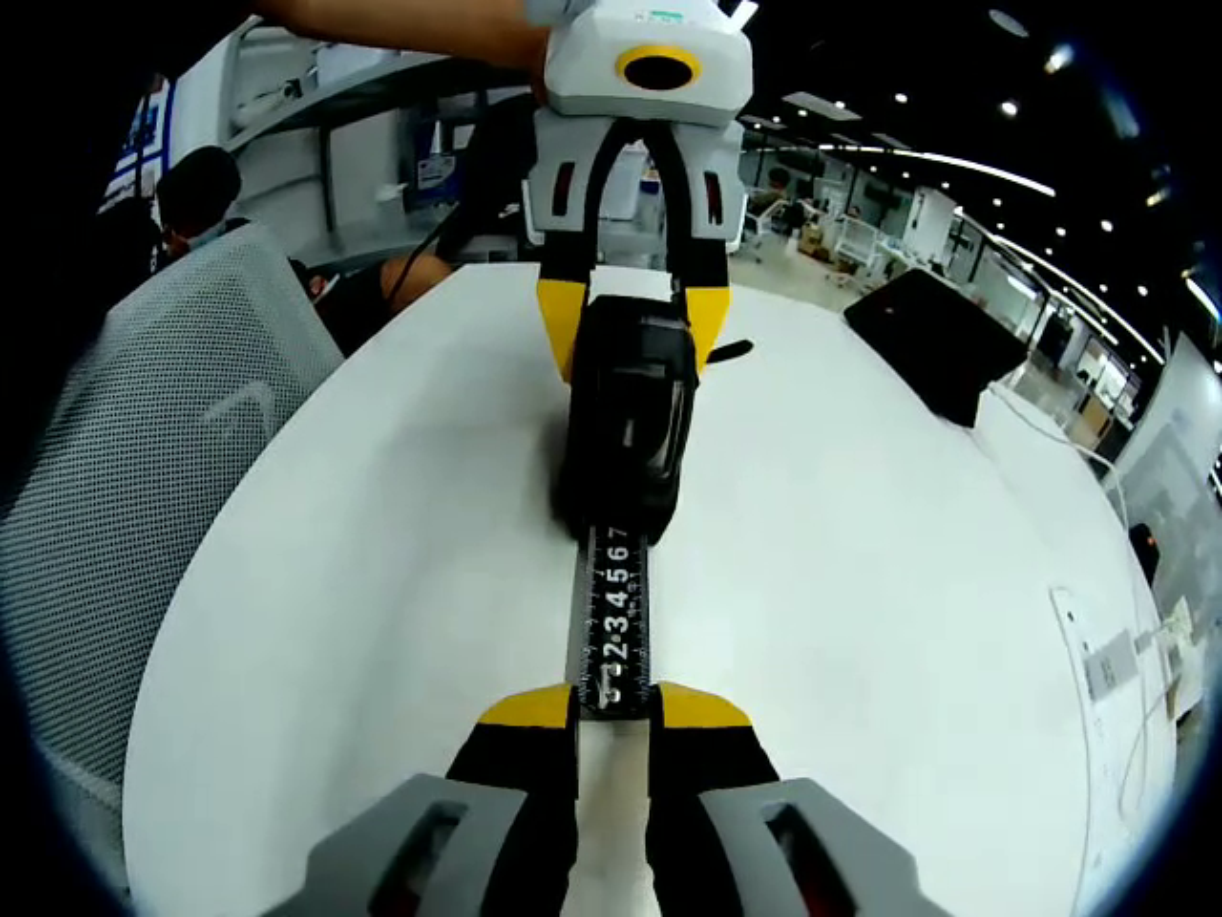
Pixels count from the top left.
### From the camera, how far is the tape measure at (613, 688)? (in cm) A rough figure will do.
Roughly 12 centimetres

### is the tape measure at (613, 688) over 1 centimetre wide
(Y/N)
Y

